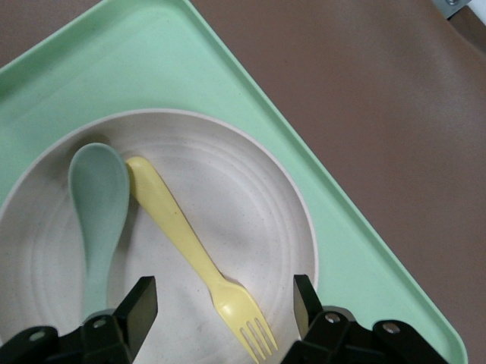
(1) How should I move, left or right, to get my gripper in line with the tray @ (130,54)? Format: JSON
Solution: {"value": "left"}
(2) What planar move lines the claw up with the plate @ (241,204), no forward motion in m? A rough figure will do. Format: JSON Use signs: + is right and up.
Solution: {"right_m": 0.01, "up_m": 0.04}
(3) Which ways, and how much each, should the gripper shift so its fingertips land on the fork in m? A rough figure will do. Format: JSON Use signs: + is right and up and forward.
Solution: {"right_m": 0.00, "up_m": -0.03, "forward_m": 0.03}
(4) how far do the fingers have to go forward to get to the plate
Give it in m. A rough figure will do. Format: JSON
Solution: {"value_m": 0.05}
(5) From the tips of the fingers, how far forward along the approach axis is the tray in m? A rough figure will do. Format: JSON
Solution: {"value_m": 0.06}
